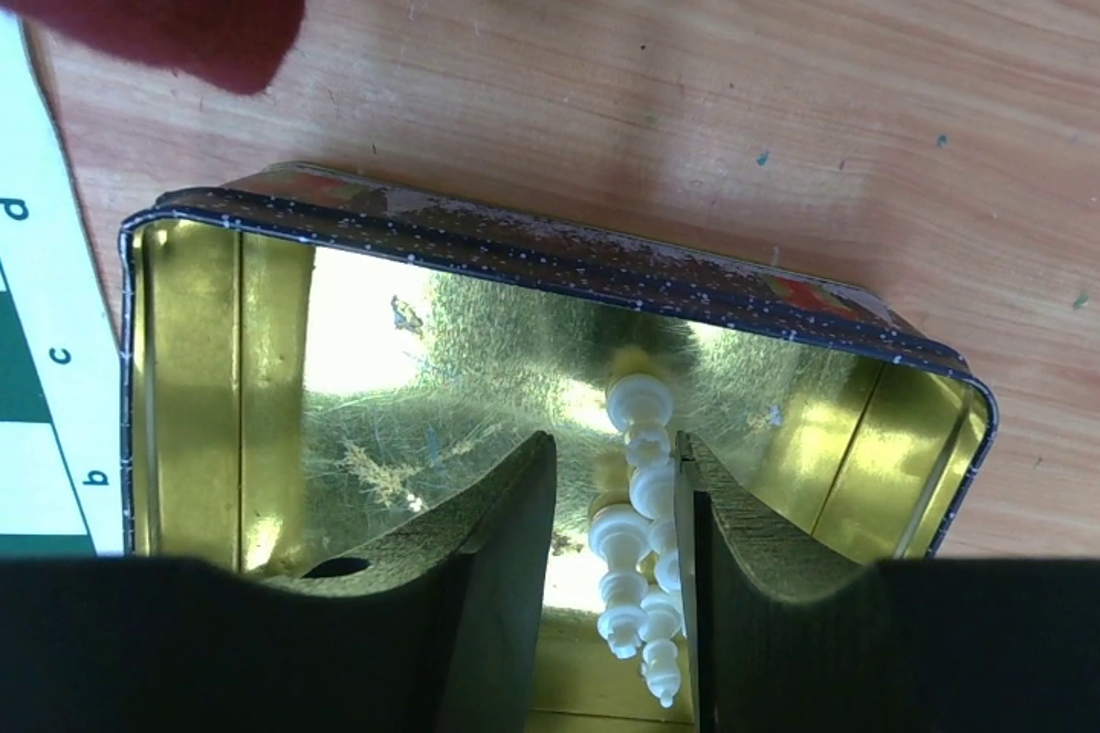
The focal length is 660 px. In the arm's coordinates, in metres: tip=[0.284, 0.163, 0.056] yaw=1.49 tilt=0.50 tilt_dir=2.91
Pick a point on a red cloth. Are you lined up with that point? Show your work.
Red cloth: at (220, 38)
Where the gripper would land: (609, 398)
Error right in the picture ~ -0.083 m
Error up in the picture ~ 0.087 m
Picture right, in the arm's axes = (cos(yaw), sin(yaw)) = (cos(1.49), sin(1.49)) = (0.081, 0.997)
Picture up, in the arm's axes = (-sin(yaw), cos(yaw)) = (-0.997, 0.081)
Move = error right * picture right + error up * picture up = -0.083 * (0.081, 0.997) + 0.087 * (-0.997, 0.081) = (-0.093, -0.076) m
Goal = tip + move = (0.284, 0.163) + (-0.093, -0.076) = (0.191, 0.087) m
Length of the move = sqrt((-0.093)**2 + (-0.076)**2) = 0.120 m
Lined up (within 0.02 m)? 0.120 >= 0.02, so no
